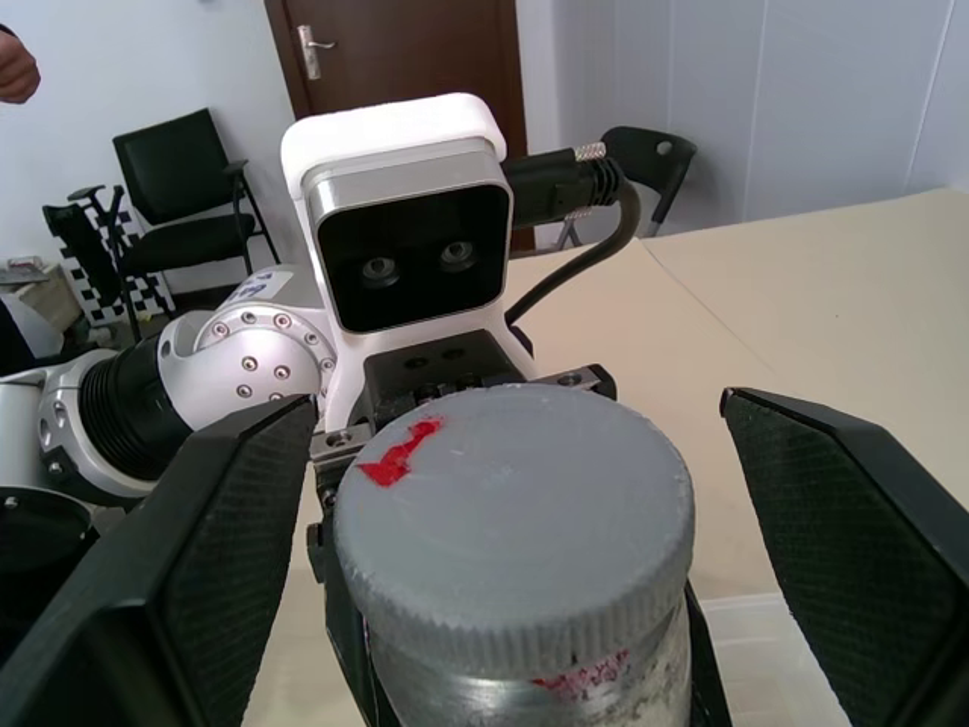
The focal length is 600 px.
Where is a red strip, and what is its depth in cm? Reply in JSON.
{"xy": [391, 468], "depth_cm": 8.1}
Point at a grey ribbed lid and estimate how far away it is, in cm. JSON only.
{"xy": [526, 549], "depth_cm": 6.7}
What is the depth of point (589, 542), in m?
0.067
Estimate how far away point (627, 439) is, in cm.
8.1
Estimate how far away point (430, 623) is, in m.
0.062
